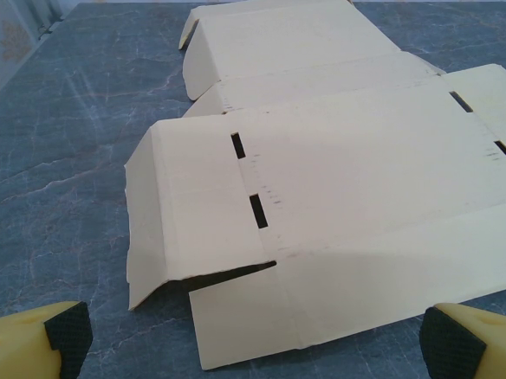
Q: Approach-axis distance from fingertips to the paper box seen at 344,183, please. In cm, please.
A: 9cm more.
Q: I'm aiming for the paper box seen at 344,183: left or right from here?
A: My answer: right.
